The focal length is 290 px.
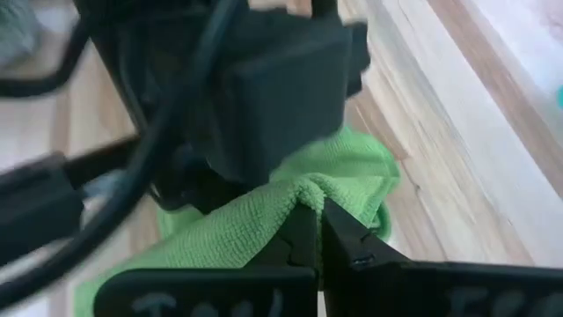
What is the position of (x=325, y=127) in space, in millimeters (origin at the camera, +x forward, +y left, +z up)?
(95, -14, 11)

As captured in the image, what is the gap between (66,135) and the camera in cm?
23.8

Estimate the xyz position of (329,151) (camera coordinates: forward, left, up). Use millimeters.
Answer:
(198, -32, 6)

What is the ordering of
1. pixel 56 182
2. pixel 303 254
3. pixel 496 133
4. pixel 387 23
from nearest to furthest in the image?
pixel 303 254 → pixel 56 182 → pixel 496 133 → pixel 387 23

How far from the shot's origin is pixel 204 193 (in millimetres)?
128

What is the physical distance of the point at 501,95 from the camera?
0.803 ft

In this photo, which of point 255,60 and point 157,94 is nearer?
point 255,60

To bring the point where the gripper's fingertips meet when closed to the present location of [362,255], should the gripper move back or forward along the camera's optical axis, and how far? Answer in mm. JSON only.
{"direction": "back", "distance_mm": 46}

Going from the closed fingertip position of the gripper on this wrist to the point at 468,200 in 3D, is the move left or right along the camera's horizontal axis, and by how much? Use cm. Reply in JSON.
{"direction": "right", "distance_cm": 12.6}

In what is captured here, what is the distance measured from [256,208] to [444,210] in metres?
0.16

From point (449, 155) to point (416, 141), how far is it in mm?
27

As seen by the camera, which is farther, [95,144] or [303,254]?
[95,144]

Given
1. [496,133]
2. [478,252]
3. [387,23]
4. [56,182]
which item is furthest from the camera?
[387,23]

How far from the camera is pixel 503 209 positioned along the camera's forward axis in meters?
0.21

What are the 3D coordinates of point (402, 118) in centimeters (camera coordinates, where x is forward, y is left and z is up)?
(23.8, -10.0, 3.4)

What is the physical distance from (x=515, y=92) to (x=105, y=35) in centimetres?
30.3

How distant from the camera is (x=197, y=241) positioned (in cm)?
11.5

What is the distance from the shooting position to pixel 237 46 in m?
0.08

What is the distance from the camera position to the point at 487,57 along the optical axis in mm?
262

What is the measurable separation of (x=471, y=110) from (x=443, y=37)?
83 mm

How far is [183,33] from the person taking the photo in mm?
98

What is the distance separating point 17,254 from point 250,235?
7.1 cm

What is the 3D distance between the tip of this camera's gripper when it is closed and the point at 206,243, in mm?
44

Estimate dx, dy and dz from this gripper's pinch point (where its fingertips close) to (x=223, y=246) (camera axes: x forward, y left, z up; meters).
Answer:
(0.002, 0.034, -0.015)

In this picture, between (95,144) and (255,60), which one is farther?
(95,144)

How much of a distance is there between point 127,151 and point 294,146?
0.07m

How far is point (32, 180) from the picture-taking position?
0.09 metres
